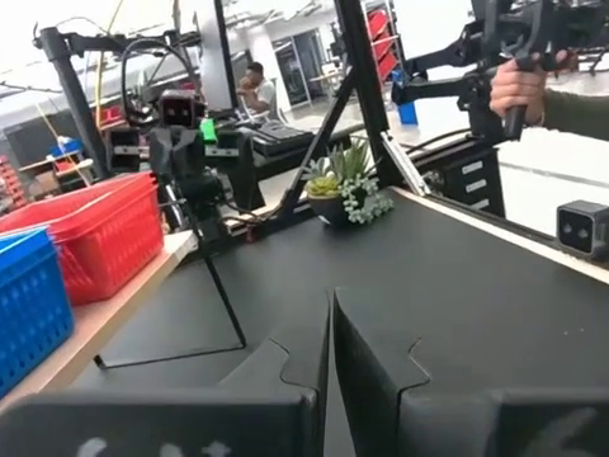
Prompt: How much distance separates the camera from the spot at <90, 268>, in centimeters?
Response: 30.0

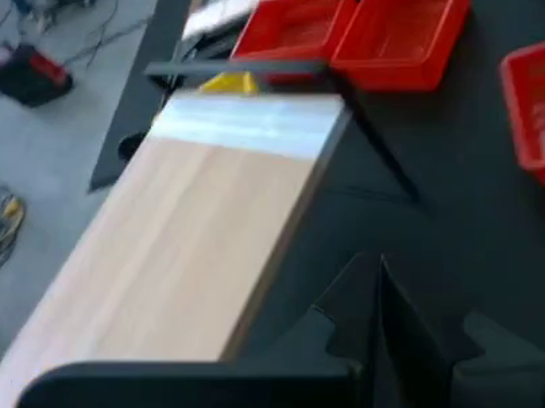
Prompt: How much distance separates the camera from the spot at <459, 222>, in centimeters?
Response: 34.8

